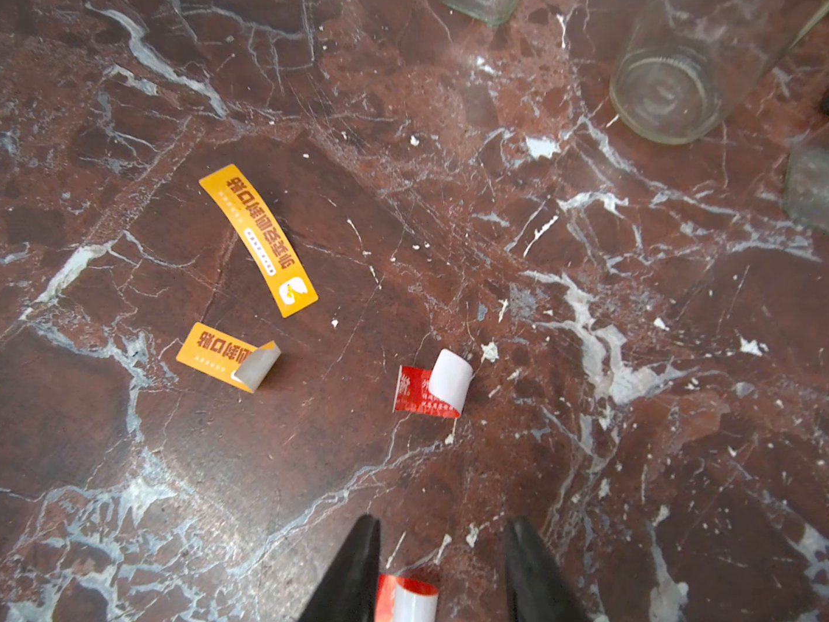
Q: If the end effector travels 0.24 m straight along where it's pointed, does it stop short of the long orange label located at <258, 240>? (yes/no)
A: No
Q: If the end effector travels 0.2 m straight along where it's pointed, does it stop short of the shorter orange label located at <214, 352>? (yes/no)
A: No
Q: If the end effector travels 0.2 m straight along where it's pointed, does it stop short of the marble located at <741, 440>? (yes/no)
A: No
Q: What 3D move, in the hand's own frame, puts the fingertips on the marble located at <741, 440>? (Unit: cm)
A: 15.3 cm right, 5.8 cm down, 9.0 cm forward
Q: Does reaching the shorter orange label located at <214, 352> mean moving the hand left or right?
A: Left
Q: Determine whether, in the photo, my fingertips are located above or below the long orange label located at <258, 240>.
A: Below
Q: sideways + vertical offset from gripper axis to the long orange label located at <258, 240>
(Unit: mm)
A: 99 mm left, 24 mm up
